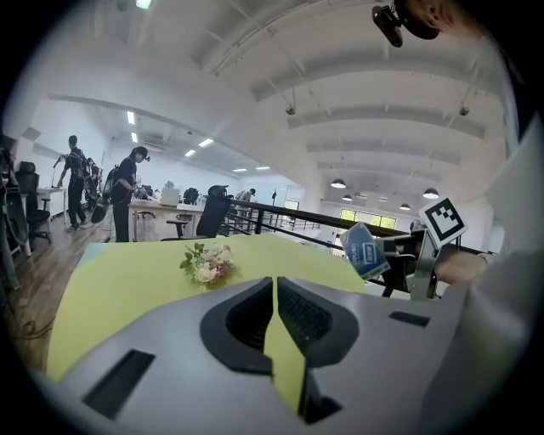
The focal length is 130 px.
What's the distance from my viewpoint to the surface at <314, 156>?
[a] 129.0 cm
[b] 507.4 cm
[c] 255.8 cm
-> b
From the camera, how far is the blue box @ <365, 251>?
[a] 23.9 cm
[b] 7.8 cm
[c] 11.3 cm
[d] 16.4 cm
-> d
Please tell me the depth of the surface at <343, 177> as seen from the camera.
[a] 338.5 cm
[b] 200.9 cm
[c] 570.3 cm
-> c
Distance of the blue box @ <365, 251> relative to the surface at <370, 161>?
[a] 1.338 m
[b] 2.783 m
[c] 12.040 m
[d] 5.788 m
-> d
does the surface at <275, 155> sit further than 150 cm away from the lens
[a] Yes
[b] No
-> a
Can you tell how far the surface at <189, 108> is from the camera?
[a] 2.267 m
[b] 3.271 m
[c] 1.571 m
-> c
